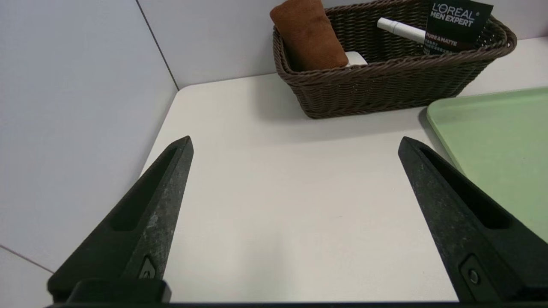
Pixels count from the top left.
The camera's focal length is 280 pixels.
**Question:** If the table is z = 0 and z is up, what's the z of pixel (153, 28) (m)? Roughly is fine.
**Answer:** Measured up from the table, pixel (153, 28) is at 0.12 m.

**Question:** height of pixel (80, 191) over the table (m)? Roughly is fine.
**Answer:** Relative to the table, the height of pixel (80, 191) is 0.06 m.

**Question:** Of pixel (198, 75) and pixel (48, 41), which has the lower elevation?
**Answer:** Of pixel (198, 75) and pixel (48, 41), pixel (198, 75) is lower.

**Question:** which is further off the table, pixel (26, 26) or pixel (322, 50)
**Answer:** The one that's higher is pixel (26, 26).

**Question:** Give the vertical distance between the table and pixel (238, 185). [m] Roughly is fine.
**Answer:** Relative to the table, the height of pixel (238, 185) is 0.00 m.

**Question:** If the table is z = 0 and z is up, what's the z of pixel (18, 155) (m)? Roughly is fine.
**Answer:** Measured up from the table, pixel (18, 155) is at 0.14 m.

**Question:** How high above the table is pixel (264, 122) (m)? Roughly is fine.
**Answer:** Relative to the table, the height of pixel (264, 122) is 0.00 m.

